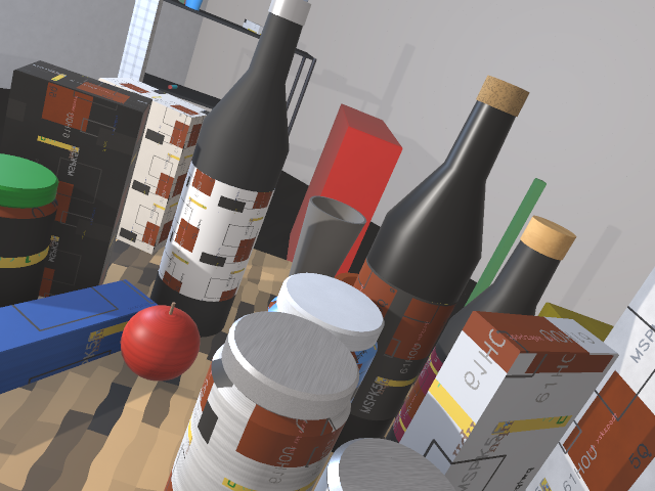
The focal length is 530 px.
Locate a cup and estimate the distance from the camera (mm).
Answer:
(325, 236), 624 mm

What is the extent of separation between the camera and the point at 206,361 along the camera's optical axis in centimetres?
46.5

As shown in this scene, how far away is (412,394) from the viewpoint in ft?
1.311

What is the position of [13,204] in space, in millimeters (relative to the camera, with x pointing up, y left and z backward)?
(28, 210, -358)

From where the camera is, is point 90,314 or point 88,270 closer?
point 90,314

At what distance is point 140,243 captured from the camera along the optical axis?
23.39 inches

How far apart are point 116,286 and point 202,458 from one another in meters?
0.240

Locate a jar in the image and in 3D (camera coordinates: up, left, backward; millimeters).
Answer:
(267, 408), at (-71, 26, -231)

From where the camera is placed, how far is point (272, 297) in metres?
0.615

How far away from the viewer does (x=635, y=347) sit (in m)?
0.733

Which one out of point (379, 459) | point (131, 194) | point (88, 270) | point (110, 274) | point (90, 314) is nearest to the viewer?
point (379, 459)

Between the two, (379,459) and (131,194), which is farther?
(131,194)

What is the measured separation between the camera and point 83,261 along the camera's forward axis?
1.481ft

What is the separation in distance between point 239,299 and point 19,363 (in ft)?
0.835

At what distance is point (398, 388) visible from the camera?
0.405 m

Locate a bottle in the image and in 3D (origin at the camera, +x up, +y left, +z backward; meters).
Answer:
[231,180], at (0.053, 0.077, -0.432)

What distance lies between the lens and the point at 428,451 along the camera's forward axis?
11.81 inches

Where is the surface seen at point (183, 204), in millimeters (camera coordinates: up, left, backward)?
(35, 123, -455)

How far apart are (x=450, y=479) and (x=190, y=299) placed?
0.272 m

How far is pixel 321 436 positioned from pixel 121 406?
20.6 cm
